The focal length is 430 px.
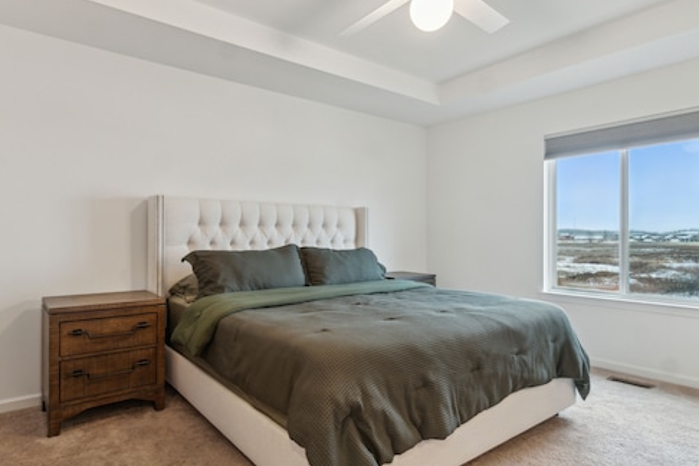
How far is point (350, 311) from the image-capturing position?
7.92ft

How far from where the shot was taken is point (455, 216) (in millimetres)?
4931

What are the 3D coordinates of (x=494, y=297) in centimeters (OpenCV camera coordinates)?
(94, 42, 292)

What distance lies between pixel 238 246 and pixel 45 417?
1.68 metres

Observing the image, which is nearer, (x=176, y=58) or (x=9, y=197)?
(x=9, y=197)

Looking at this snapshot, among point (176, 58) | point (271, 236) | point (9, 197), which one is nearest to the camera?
point (9, 197)

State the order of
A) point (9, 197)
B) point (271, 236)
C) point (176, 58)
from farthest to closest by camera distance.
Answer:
1. point (271, 236)
2. point (176, 58)
3. point (9, 197)

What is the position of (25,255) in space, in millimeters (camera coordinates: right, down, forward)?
(-2064, 142, 2564)

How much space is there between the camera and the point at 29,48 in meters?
2.58

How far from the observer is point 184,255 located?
3101mm

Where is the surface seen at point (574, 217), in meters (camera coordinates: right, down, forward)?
(2.06, -0.14, 4.16)

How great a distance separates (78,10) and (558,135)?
3.93m

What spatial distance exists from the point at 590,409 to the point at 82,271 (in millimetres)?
3471

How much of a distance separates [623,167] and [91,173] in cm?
421

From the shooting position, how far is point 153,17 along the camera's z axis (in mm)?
2471

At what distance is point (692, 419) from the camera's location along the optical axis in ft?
9.24

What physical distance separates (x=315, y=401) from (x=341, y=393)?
0.10 m

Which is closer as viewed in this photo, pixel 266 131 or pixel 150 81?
pixel 150 81

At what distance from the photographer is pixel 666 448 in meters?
2.42

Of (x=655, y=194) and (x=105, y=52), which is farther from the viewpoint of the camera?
(x=655, y=194)

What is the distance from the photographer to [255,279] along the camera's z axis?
291cm

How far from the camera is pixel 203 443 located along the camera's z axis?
2230 mm

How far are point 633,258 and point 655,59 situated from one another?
1561 millimetres
